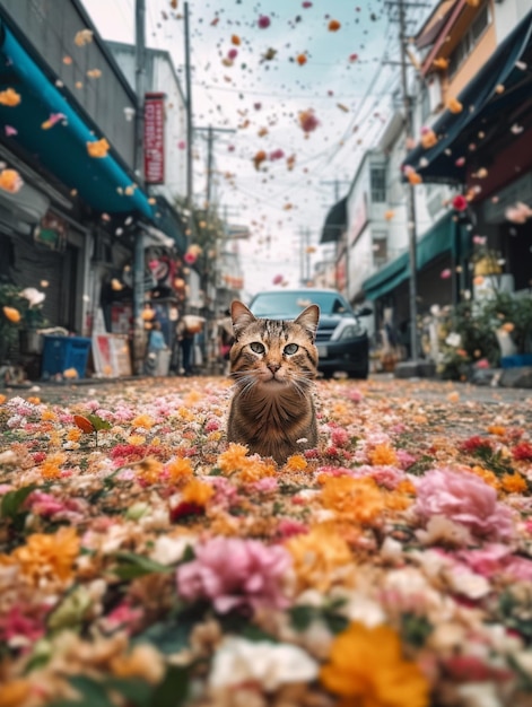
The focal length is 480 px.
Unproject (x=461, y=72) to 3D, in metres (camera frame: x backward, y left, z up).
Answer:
(-13.01, -5.34, 7.67)

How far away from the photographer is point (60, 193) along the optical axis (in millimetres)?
9836

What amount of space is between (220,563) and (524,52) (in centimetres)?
862

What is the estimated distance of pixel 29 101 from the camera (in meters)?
6.70

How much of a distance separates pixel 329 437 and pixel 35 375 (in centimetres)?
769

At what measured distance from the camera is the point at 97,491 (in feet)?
5.08

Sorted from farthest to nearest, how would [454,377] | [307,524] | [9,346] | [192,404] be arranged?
[454,377]
[9,346]
[192,404]
[307,524]

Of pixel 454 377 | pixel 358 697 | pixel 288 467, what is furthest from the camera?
pixel 454 377

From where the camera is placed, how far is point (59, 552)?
1021 millimetres

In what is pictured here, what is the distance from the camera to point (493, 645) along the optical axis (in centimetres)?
79

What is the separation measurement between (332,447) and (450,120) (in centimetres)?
1005

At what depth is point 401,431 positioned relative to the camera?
3.70m

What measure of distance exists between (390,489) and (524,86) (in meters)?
8.85

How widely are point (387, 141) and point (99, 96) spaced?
65.3ft

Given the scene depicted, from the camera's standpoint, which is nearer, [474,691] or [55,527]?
[474,691]

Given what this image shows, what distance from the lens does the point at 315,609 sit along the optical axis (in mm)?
811

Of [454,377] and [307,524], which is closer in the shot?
[307,524]

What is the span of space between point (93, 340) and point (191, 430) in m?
8.68

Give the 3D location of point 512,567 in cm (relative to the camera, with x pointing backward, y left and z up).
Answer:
(-110, -57, -50)

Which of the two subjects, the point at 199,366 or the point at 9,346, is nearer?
the point at 9,346

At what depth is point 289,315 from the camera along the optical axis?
8.43m

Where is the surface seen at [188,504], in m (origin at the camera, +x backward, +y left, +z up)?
(-1.29, 0.21, -0.41)

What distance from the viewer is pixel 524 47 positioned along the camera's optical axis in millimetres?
6711
